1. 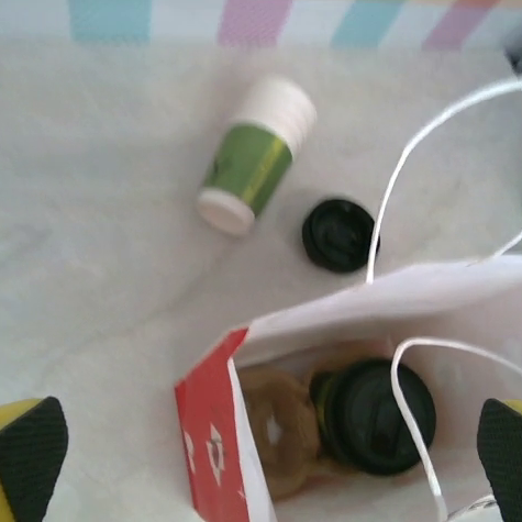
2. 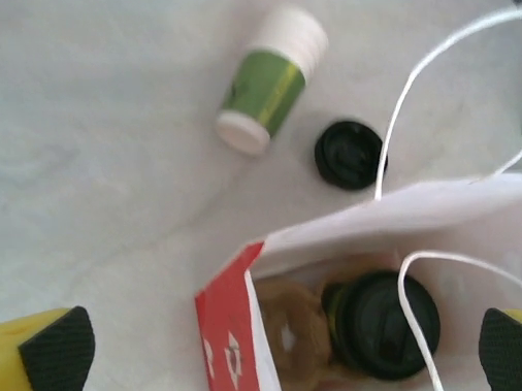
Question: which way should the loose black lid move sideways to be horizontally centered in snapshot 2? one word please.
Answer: Left.

